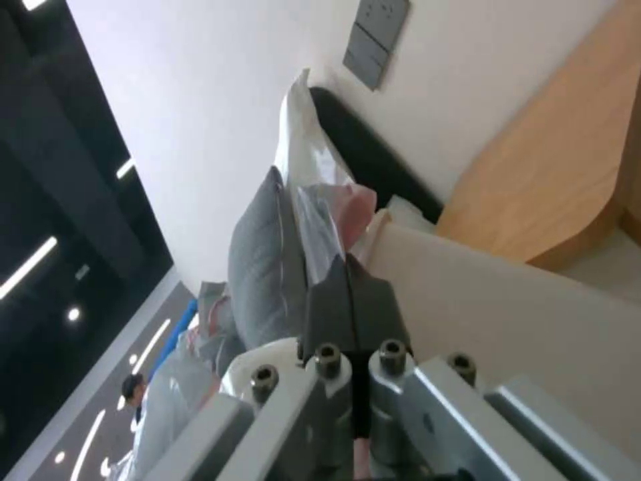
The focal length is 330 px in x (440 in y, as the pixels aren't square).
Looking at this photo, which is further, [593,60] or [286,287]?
[286,287]

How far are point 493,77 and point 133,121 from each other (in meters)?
1.828

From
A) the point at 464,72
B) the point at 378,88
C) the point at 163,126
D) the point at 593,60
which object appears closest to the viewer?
the point at 593,60

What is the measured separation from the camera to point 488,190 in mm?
474

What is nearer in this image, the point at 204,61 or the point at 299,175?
the point at 299,175

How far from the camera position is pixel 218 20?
901mm

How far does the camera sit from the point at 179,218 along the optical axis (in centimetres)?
239.7

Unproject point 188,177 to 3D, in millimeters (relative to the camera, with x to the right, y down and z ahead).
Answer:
(-724, -249, 1768)

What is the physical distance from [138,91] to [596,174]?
1718 mm

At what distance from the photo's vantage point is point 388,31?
2.040 ft

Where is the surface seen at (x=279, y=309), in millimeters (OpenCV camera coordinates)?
(-93, 116, 713)

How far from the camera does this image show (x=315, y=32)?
72.8 centimetres

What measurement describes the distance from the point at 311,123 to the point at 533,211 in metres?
0.560

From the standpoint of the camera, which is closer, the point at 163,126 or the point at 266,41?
the point at 266,41

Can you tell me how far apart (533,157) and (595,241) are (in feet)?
0.585

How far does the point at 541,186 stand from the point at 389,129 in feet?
1.505

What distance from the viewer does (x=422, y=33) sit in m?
0.587

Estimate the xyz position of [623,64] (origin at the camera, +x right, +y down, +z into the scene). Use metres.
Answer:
(0.287, -0.124, 0.310)

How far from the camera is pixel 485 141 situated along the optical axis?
2.066ft

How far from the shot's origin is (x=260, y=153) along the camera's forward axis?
1.174 m

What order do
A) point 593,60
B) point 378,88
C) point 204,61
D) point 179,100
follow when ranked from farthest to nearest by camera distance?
point 179,100 > point 204,61 > point 378,88 > point 593,60

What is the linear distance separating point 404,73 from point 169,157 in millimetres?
1493

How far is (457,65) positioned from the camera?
0.583 m
